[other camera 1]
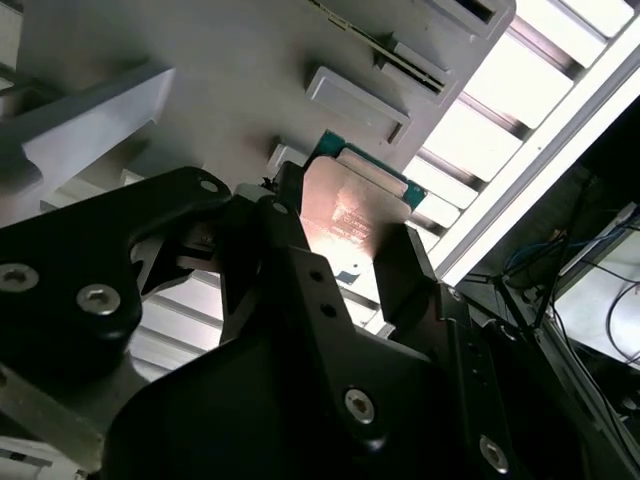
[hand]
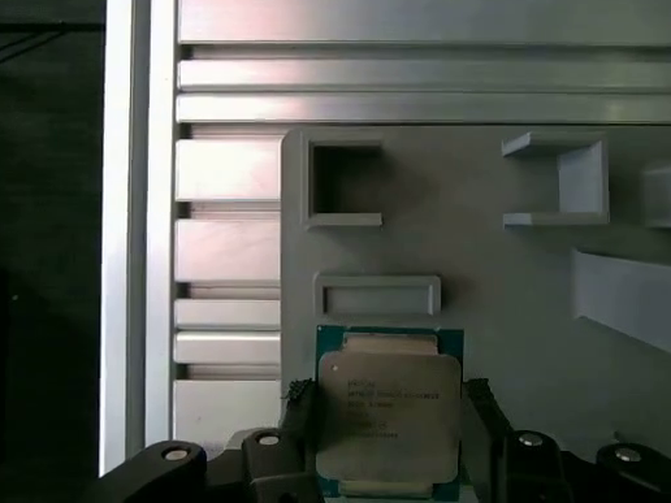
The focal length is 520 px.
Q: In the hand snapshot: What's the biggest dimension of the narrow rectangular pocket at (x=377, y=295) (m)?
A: around 0.057 meters
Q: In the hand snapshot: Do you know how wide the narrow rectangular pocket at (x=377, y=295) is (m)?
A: around 0.018 meters
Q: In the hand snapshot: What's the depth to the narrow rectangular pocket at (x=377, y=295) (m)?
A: around 0.237 meters
